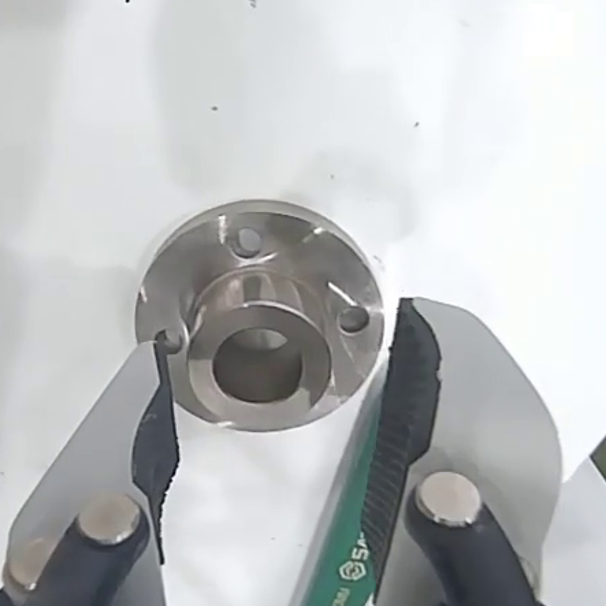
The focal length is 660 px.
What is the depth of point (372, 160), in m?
0.13
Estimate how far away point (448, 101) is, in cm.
12.8
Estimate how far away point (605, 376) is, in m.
0.16
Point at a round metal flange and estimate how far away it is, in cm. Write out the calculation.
Pixel: (264, 301)
Opposite edges: (197, 215), (325, 412)
Span in the image = √((325 - 197)² + (412 - 215)²) = 235 px
Physical span ≈ 4.9 cm
Depth = focal length × physical span / span in the image = 660 × 4.9 / 235 = 13.8 cm
